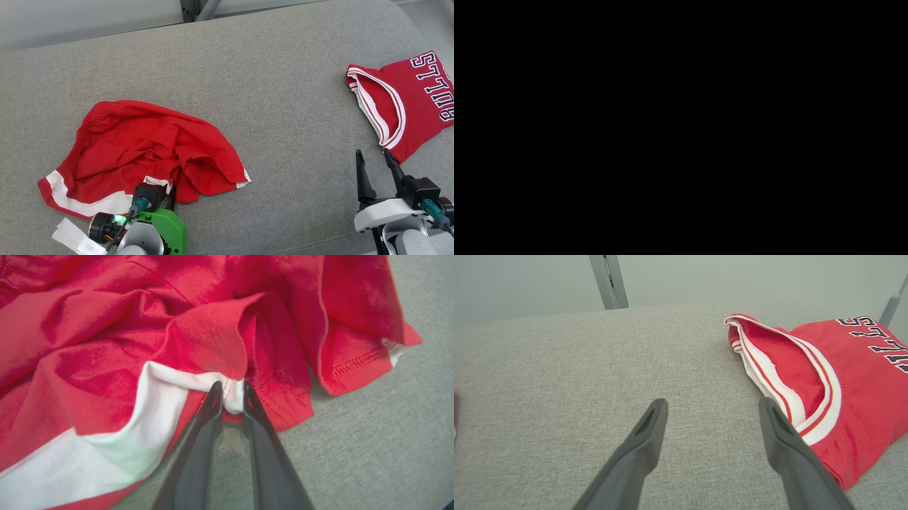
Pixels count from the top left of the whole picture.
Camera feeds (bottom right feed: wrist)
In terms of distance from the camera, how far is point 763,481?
0.518 ft

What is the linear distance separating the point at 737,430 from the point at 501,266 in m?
0.797

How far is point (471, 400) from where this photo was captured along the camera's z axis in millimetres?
239

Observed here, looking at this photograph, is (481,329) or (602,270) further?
(602,270)

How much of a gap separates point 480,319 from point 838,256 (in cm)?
113.2

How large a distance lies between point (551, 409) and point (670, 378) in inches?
4.49

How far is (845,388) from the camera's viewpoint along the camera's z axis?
0.189 metres

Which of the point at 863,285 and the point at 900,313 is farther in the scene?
the point at 900,313

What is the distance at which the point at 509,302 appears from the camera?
2.355 ft

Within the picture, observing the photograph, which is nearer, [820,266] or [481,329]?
[481,329]

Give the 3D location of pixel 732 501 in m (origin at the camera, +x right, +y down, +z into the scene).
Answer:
(0.035, 0.081, 0.151)

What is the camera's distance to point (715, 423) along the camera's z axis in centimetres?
19.6

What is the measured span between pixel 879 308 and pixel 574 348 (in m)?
1.040

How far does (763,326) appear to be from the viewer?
0.797 ft

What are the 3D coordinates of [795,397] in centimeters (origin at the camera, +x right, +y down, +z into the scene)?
(9.4, 1.3, 18.1)

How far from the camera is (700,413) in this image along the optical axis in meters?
0.205

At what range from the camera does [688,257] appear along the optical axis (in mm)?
676
